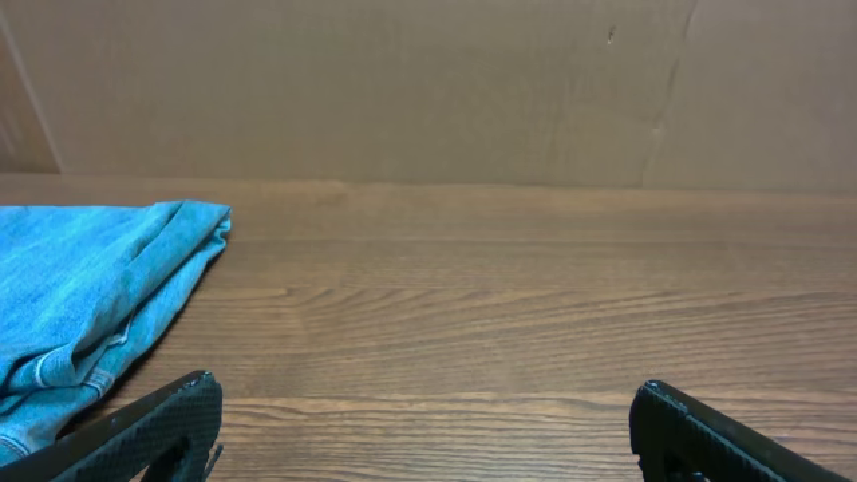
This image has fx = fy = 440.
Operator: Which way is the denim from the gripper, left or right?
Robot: Left.
